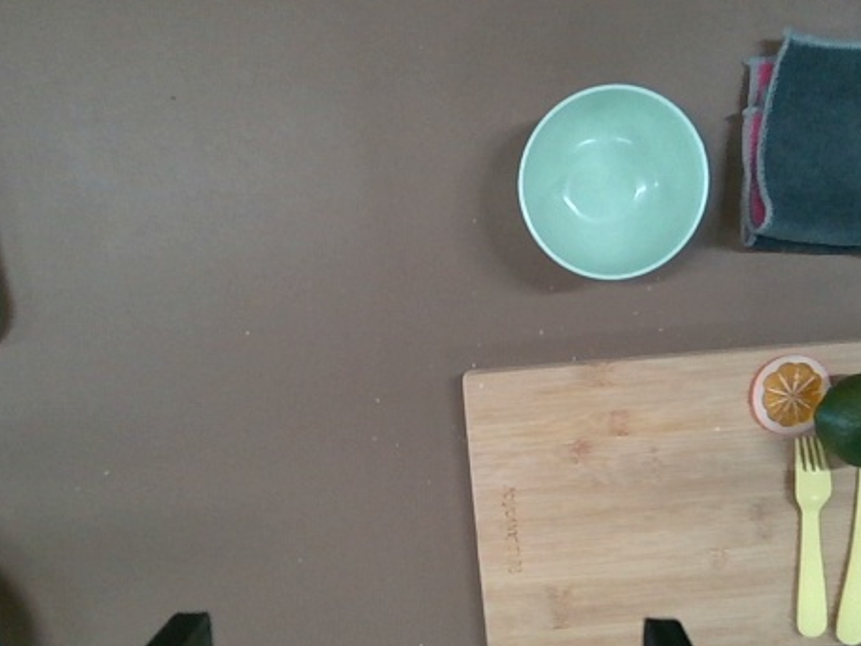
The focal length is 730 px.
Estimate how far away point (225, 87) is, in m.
0.50
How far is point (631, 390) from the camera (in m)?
0.52
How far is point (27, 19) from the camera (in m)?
0.49
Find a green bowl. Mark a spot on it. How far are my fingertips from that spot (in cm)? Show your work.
Where the fingertips would meet: pixel (434, 635), depth ≈ 16.4 cm
Green bowl: pixel (614, 167), depth ≈ 49.4 cm
Ahead = object depth - fingertip depth = 49.4 - 16.4 = 33.0 cm
Right of the fingertips ≈ 10.0 cm
Down from the fingertips ≈ -19.7 cm
Straight-line distance = √(ahead² + right² + down²) = √(33.0² + 10.0² + (-19.7)²) = 39.7 cm
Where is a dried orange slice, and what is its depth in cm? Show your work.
Location: (790, 386)
Edges: (772, 429), (803, 356)
Size in the image = √((803 - 772)² + (429 - 356)²) = 79 px
True size ≈ 5.6 cm
Distance = focal length · true size / size in the image = 730 · 5.6 / 79 = 51.7 cm
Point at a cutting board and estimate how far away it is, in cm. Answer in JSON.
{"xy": [631, 480], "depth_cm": 53.6}
